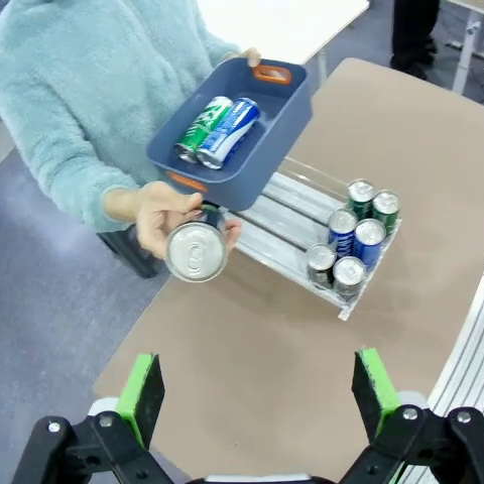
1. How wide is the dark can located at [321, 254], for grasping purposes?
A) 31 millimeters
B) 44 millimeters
B
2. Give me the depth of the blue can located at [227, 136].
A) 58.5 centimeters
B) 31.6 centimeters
A
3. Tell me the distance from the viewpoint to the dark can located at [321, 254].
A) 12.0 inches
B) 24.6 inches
B
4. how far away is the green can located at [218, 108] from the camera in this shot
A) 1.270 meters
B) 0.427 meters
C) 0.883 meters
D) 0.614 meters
D
